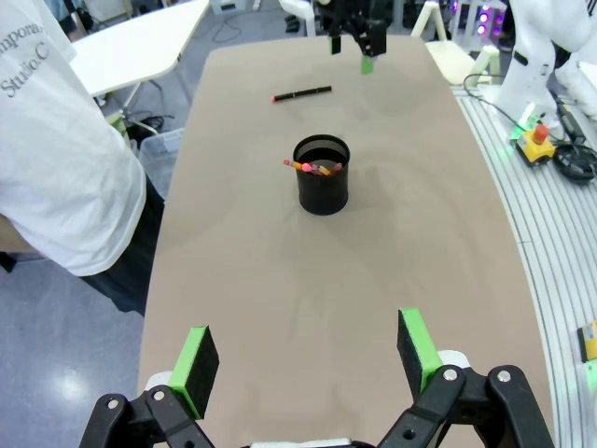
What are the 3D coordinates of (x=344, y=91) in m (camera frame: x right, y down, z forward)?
(0.094, -0.309, 0.694)

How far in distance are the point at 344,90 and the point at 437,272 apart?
17.66 inches

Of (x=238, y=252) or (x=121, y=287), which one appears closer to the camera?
(x=238, y=252)

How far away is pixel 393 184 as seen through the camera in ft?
1.833

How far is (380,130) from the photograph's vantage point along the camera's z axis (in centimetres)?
62.7

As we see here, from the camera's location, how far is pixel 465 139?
0.600 m

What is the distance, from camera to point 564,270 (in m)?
0.582

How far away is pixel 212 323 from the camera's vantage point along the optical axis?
0.466 meters

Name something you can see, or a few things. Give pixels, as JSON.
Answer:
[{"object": "yellow-orange pencil", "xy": [298, 164]}]

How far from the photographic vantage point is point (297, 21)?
266.8 centimetres

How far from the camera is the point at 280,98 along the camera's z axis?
2.272ft

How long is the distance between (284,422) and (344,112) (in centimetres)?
57.2

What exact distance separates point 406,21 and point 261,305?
2.710 m

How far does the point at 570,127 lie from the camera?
74.1 centimetres

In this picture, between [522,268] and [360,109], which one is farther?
[360,109]

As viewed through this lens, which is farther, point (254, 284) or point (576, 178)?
point (576, 178)

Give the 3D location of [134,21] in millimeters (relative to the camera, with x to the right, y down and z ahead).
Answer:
(-707, -895, 1110)

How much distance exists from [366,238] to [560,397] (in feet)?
1.667
